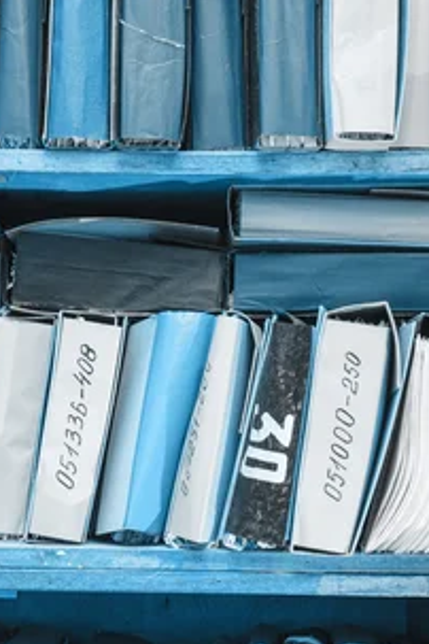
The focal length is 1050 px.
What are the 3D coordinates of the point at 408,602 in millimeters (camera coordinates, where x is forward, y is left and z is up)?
(1594, -292, -424)

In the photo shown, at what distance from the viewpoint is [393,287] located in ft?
4.20

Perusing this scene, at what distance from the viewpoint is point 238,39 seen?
1214 mm

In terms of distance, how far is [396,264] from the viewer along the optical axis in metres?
1.28

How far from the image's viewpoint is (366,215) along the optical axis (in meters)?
1.27

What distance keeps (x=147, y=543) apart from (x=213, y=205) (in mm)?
490

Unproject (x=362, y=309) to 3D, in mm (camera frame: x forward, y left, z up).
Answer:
(1158, -160, 14)

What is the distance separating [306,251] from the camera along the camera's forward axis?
1.29m

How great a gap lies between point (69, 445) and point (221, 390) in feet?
0.60

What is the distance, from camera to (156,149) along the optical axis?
3.86 feet

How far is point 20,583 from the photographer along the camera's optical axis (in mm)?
1153

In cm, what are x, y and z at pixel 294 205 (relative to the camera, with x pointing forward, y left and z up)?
(126, -9, 14)

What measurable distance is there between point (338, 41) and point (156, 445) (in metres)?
0.48

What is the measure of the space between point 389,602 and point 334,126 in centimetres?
80

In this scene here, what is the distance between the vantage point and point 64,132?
1.16m

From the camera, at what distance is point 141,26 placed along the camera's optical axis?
1160 mm

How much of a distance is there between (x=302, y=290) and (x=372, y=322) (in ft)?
0.37

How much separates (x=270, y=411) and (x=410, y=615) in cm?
61
